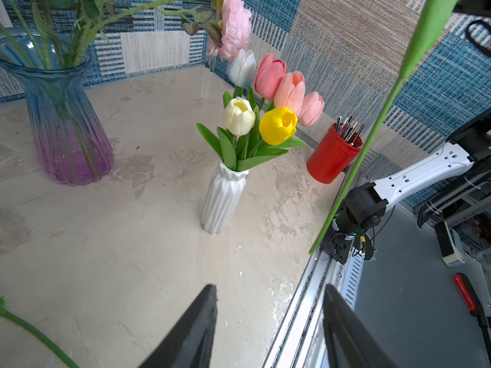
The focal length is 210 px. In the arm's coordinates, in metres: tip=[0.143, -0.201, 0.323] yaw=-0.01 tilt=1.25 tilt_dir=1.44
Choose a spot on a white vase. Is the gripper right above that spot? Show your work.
White vase: pixel (226, 182)
Going straight down, the gripper lands at: (200, 359)
Gap right in the picture ≈ -0.021 m, ignoring height (the point only appears right of the landing spot because of the viewpoint)
Gap up in the picture ≈ 0.191 m
Picture right, in the arm's axes = (cos(yaw), sin(yaw)) = (cos(-0.01), sin(-0.01)) = (1.000, -0.010)
Picture up, in the arm's axes = (-sin(yaw), cos(yaw)) = (0.010, 1.000)
Move = gap right × picture right + gap up × picture up = -0.021 × (1.000, -0.010) + 0.191 × (0.010, 1.000) = (-0.019, 0.191) m
Goal = tip + move = (0.143, -0.201) + (-0.019, 0.191) = (0.124, -0.010) m
Distance to move = √((-0.019)² + 0.191²) = 0.192 m
Lined up (within 0.02 m)? 0.192 ≥ 0.02, so no
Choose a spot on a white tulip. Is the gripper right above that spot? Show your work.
White tulip: pixel (239, 114)
Going straight down, the gripper lands at: (200, 359)
Gap right in the picture ≈ -0.029 m, ignoring height (the point only appears right of the landing spot because of the viewpoint)
Gap up in the picture ≈ 0.162 m
Picture right, in the arm's axes = (cos(yaw), sin(yaw)) = (cos(-0.01), sin(-0.01)) = (1.000, -0.010)
Picture up, in the arm's axes = (-sin(yaw), cos(yaw)) = (0.010, 1.000)
Move = gap right × picture right + gap up × picture up = -0.029 × (1.000, -0.010) + 0.162 × (0.010, 1.000) = (-0.027, 0.162) m
Goal = tip + move = (0.143, -0.201) + (-0.027, 0.162) = (0.116, -0.039) m
Distance to move = √((-0.027)² + 0.162²) = 0.164 m
Lined up (within 0.02 m)? 0.164 ≥ 0.02, so no
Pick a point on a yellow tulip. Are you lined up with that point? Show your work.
Yellow tulip: pixel (278, 124)
Going straight down, the gripper lands at: (200, 359)
Gap right in the picture ≈ 0.010 m
Gap up in the picture ≈ 0.148 m
Picture right, in the arm's axes = (cos(yaw), sin(yaw)) = (cos(-0.01), sin(-0.01)) = (1.000, -0.010)
Picture up, in the arm's axes = (-sin(yaw), cos(yaw)) = (0.010, 1.000)
Move = gap right × picture right + gap up × picture up = 0.010 × (1.000, -0.010) + 0.148 × (0.010, 1.000) = (0.011, 0.148) m
Goal = tip + move = (0.143, -0.201) + (0.011, 0.148) = (0.154, -0.053) m
Distance to move = √(0.011² + 0.148²) = 0.148 m
Lined up (within 0.02 m)? 0.148 ≥ 0.02, so no
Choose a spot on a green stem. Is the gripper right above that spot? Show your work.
Green stem: pixel (34, 330)
Going straight down, the gripper lands at: (200, 359)
Gap right in the picture ≈ -0.214 m
Gap up in the picture ≈ 0.021 m
Picture right, in the arm's axes = (cos(yaw), sin(yaw)) = (cos(-0.01), sin(-0.01)) = (1.000, -0.010)
Picture up, in the arm's axes = (-sin(yaw), cos(yaw)) = (0.010, 1.000)
Move = gap right × picture right + gap up × picture up = -0.214 × (1.000, -0.010) + 0.021 × (0.010, 1.000) = (-0.214, 0.023) m
Goal = tip + move = (0.143, -0.201) + (-0.214, 0.023) = (-0.071, -0.178) m
Distance to move = √((-0.214)² + 0.023²) = 0.215 m
Lined up (within 0.02 m)? 0.215 ≥ 0.02, so no
